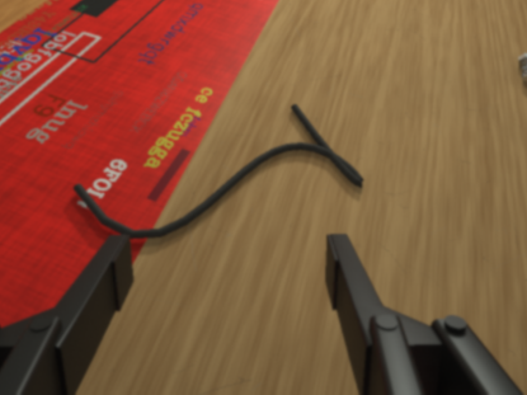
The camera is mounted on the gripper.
> What's the sideways correction so the jaws line up with the bolt (cm)?
20.3 cm to the right
> Which of the spot at pixel (205, 159) and the spot at pixel (235, 0) is closer to the fingertips of the robot arm?
the spot at pixel (205, 159)
> in the cam frame, jaws up or down toward the bolt
up
> Teleop check — nudging the hand 40 cm forward, would it still be short of the bolt? (Y/N)
N
